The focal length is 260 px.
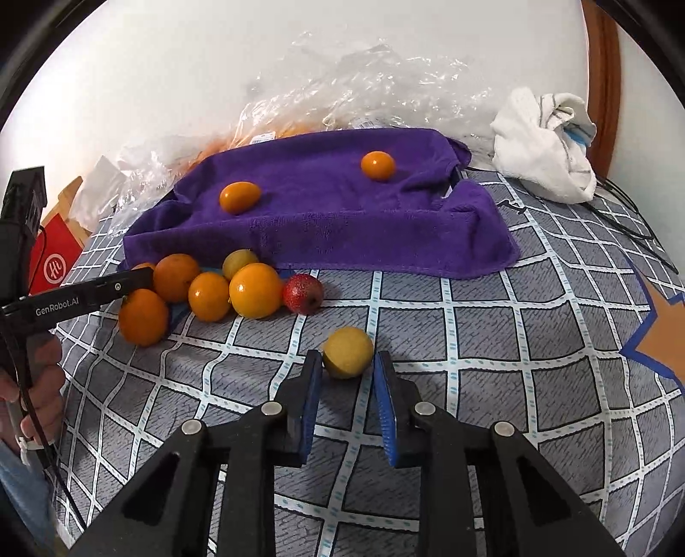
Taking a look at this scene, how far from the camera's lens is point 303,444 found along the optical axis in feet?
0.22

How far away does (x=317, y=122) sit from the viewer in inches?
14.57

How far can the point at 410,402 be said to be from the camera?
81 millimetres

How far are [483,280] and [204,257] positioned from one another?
0.21 meters

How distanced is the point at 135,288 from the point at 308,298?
134 mm

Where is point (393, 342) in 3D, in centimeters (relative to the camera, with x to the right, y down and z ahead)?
(2.4, 2.6, 13.3)

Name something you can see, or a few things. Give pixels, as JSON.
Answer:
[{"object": "plain white wall", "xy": [179, 77]}]

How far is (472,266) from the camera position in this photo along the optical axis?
0.500 ft

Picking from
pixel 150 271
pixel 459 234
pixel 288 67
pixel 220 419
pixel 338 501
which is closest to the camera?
pixel 338 501

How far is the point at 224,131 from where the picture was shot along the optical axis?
1.446ft

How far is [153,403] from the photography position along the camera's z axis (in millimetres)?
120

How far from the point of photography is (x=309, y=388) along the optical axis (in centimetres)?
8.9

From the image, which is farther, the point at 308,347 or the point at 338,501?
the point at 308,347

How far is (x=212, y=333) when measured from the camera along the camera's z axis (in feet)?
0.50

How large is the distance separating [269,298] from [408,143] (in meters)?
0.25

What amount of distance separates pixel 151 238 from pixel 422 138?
30.9 cm

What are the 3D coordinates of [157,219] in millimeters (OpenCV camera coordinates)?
(-220, -83, 239)

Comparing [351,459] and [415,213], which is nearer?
[351,459]
